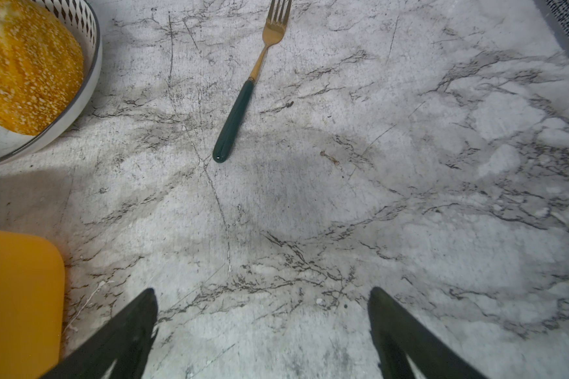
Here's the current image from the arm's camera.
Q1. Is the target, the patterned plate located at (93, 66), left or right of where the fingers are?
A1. Looks like left.

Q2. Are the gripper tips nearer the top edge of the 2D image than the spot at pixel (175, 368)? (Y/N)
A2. Y.

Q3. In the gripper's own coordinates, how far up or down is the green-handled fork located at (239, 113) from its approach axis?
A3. Move the gripper 1.8 inches up.

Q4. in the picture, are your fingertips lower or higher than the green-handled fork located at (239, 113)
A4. In the picture, the fingertips appear lower than the green-handled fork located at (239, 113).

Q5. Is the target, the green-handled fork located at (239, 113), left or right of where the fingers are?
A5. Looks like left.

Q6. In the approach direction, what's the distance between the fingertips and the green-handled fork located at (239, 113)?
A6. Around 6.0 inches to go.

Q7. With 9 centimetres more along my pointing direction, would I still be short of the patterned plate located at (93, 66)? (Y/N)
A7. Y

